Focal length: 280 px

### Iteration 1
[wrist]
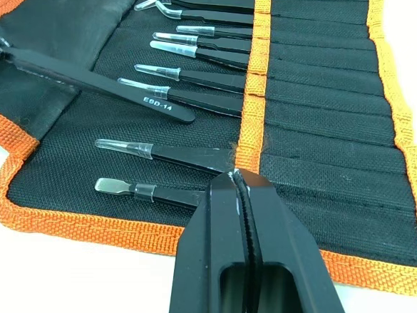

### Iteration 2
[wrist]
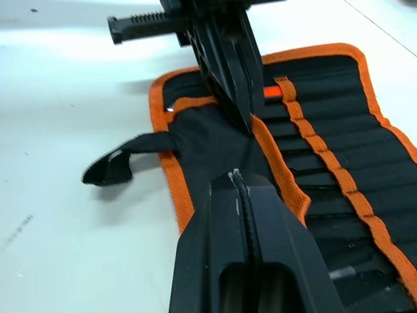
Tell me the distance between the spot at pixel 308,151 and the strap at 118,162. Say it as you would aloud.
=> one hundred five millimetres
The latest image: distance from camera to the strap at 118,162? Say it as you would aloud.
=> one hundred forty-three millimetres
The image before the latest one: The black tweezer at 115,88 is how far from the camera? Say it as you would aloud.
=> one hundred twenty-one millimetres
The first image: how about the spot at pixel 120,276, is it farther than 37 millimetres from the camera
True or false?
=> true
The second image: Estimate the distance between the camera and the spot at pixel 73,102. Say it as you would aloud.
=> one hundred seventy-five millimetres
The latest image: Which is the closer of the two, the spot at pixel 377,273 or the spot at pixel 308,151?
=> the spot at pixel 377,273
